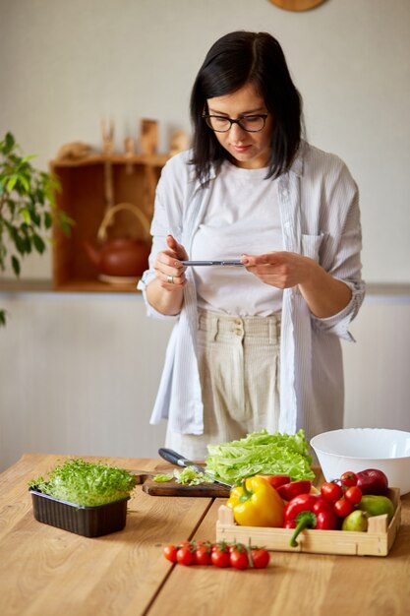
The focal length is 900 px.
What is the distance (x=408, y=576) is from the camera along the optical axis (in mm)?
1631

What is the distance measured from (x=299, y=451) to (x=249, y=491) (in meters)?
0.38

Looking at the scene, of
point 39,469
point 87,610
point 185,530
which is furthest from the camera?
point 39,469

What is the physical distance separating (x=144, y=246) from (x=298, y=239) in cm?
177

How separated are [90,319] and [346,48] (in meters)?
1.67

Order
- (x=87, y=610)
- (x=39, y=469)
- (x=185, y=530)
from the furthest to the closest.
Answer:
(x=39, y=469) > (x=185, y=530) > (x=87, y=610)

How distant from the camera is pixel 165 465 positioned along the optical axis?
89.7 inches

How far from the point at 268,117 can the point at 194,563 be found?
125 cm

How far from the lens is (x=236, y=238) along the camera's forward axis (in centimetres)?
254

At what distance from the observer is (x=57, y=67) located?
4297 millimetres

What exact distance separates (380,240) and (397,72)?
750mm

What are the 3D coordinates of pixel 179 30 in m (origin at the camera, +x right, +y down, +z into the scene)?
(-0.12, -1.29, 4.17)

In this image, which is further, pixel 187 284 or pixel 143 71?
pixel 143 71

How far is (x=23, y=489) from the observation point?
2.15m

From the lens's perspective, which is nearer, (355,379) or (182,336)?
(182,336)

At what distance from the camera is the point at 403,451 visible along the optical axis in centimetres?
218

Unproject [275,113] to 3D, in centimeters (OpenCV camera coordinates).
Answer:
(19, -52, 241)

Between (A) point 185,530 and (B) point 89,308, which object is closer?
(A) point 185,530

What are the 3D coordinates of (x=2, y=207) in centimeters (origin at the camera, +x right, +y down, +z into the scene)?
(-90, -45, 399)

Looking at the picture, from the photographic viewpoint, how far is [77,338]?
4.05 meters

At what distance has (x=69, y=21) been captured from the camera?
14.0 ft

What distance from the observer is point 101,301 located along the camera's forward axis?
4012 mm

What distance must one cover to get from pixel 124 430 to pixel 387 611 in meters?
2.67
